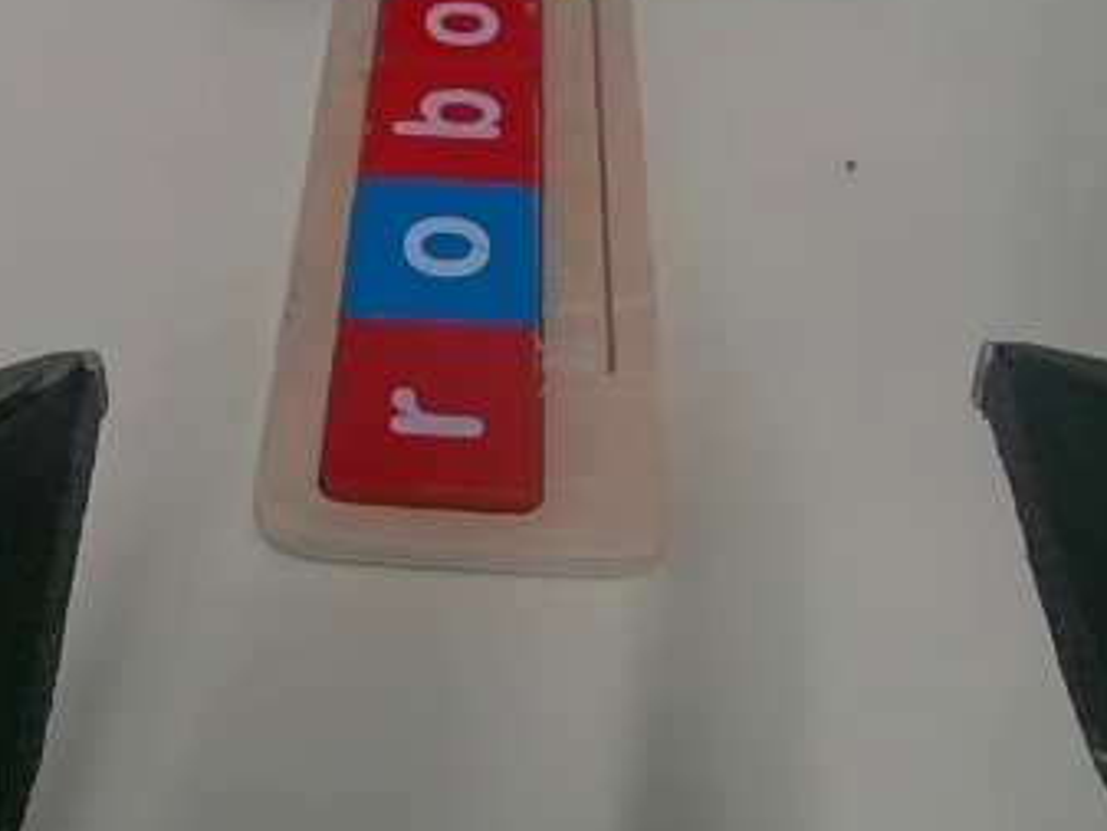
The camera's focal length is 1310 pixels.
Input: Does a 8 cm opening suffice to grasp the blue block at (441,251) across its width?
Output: Yes.
